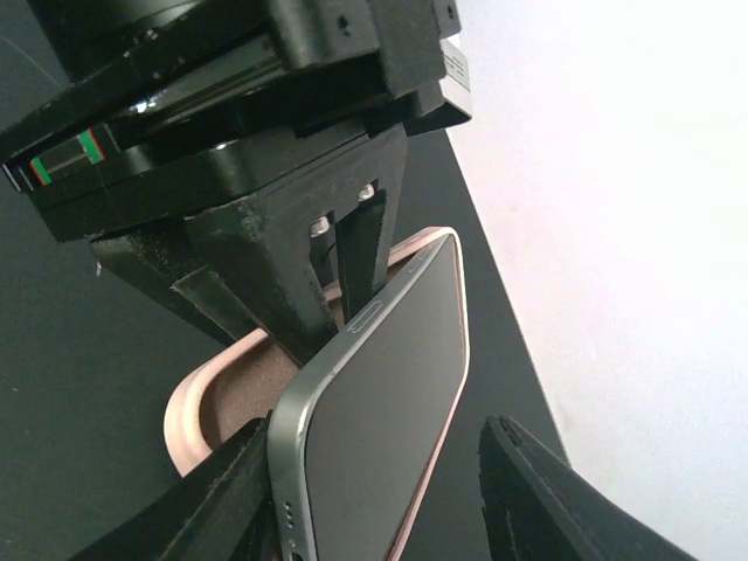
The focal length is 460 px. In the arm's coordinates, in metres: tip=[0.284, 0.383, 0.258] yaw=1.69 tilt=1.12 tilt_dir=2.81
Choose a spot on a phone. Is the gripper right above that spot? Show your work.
Phone: pixel (392, 408)
Going straight down, the gripper lands at: (360, 444)
Offset right in the picture ≈ 0.018 m
Offset up in the picture ≈ 0.012 m
Picture right, in the arm's axes = (cos(yaw), sin(yaw)) = (cos(1.69), sin(1.69)) = (-0.119, 0.993)
Picture up, in the arm's axes = (-sin(yaw), cos(yaw)) = (-0.993, -0.119)
Move = offset right · picture right + offset up · picture up = 0.018 · (-0.119, 0.993) + 0.012 · (-0.993, -0.119) = (-0.014, 0.016) m
Goal = tip + move = (0.284, 0.383) + (-0.014, 0.016) = (0.270, 0.399) m
Length of the move = √((-0.014)² + 0.016²) = 0.021 m
Lined up (within 0.02 m)? 0.021 ≥ 0.02, so no
